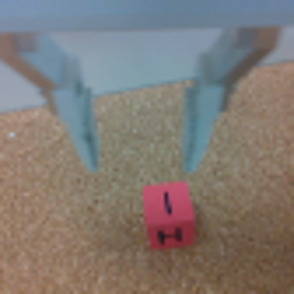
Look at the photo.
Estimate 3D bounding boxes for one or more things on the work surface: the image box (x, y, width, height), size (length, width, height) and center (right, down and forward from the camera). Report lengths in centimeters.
- red cube: [144, 182, 52, 66], [3.7, 3.5, 3.8], [1.6, 5.3, 27.9] cm

